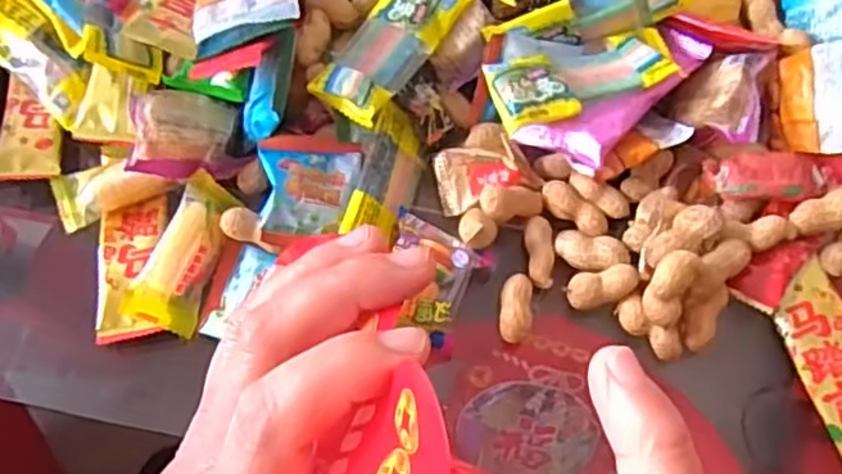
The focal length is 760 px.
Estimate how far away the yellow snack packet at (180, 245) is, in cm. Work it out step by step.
Edge pixels: (206, 173), (155, 324)
True span ≈ 7.4 cm
Span in pixels = √((206 − 155)² + (324 − 173)²) = 159 px
Depth = focal length × true span ÷ span in pixels = 760 × 7.4 ÷ 159 = 35.4 cm
